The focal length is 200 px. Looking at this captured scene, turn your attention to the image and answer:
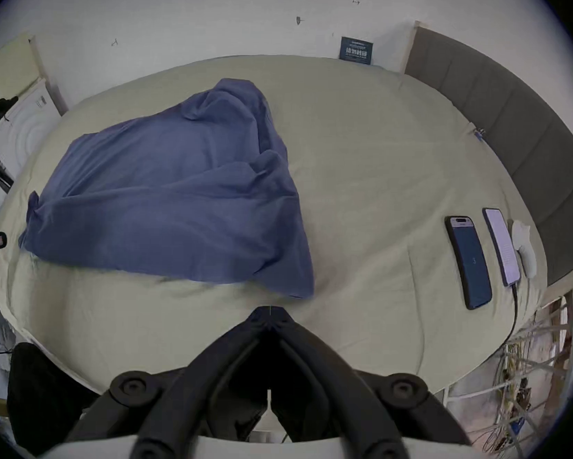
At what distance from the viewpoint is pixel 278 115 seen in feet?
1.12

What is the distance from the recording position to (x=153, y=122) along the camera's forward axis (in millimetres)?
318

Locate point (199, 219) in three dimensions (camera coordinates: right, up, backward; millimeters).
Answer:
(-103, 11, -217)

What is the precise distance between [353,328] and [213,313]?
0.14 metres

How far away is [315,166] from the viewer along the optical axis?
10.93 inches

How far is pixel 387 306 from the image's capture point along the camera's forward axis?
0.19 meters

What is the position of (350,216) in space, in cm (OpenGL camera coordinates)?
(8.2, 1.6, -24.2)

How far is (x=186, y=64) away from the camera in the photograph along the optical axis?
0.65 metres

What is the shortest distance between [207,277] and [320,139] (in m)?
0.28

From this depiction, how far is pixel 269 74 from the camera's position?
19.05 inches

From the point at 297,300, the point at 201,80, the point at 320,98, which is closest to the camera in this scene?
the point at 297,300

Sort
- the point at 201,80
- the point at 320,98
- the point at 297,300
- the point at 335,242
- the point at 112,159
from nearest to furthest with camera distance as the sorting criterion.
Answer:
the point at 297,300, the point at 335,242, the point at 112,159, the point at 320,98, the point at 201,80

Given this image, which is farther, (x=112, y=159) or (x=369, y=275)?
(x=112, y=159)

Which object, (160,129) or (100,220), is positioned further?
(160,129)

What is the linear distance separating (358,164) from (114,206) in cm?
38.8

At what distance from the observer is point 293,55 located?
71.5cm

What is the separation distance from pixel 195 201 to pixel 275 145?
143 millimetres

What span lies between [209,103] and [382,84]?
1.913 ft

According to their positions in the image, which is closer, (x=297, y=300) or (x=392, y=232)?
(x=297, y=300)

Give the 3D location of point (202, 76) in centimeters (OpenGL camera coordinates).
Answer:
(-27.9, 52.7, -49.6)

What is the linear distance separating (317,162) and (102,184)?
38.2 centimetres

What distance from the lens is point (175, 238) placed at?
0.675 ft

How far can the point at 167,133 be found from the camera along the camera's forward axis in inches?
11.90
